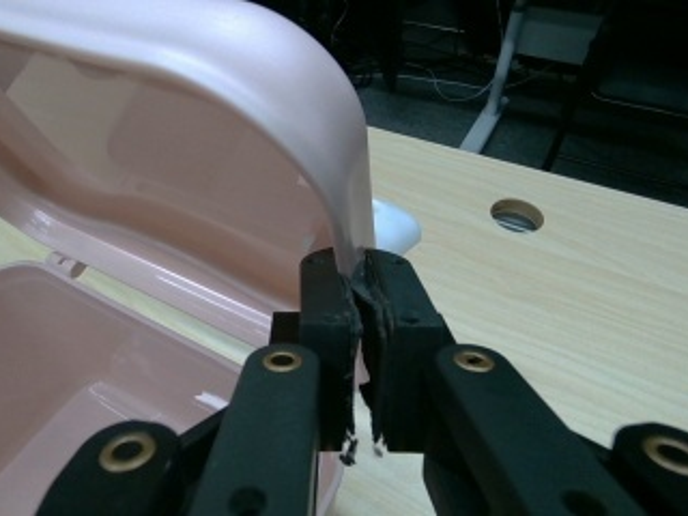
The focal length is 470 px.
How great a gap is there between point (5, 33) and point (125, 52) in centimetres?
2.7

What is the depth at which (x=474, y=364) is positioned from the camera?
0.072 metres

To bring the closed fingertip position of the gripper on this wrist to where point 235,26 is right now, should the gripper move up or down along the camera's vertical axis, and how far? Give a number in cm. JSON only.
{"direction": "up", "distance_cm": 4.7}

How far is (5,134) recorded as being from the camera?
0.646 ft

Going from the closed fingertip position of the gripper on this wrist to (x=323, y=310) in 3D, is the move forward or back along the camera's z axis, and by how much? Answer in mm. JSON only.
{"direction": "back", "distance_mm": 31}

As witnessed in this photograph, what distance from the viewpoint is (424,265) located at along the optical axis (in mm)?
420

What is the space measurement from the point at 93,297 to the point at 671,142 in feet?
6.467

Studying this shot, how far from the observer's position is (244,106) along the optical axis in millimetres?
76

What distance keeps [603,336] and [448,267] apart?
0.129 metres

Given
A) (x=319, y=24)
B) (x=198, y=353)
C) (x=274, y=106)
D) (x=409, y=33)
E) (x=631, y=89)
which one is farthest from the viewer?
(x=409, y=33)

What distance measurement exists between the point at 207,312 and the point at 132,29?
0.522 ft

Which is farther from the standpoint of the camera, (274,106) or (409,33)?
(409,33)

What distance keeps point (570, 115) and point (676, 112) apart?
212 mm

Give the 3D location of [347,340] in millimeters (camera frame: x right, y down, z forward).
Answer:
(0, 14, 79)

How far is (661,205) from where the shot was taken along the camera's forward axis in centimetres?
48.6

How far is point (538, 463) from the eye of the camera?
5.3 cm

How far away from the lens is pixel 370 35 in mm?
1810

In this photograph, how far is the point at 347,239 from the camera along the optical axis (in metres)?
0.095

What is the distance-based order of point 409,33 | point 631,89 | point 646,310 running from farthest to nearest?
point 409,33 > point 631,89 > point 646,310

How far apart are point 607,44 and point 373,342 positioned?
1.310m

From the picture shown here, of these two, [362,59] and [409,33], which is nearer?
[362,59]

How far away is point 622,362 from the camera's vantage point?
361 millimetres

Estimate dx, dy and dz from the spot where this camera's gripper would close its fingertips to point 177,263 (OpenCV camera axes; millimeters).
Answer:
(-81, -4, 108)

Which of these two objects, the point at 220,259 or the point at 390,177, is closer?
the point at 220,259

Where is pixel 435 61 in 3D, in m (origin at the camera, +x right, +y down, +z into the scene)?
(0.393, -0.855, 2.057)

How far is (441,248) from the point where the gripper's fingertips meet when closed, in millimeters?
336

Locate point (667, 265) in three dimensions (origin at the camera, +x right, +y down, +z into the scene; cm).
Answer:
(28.3, 0.7, 42.8)
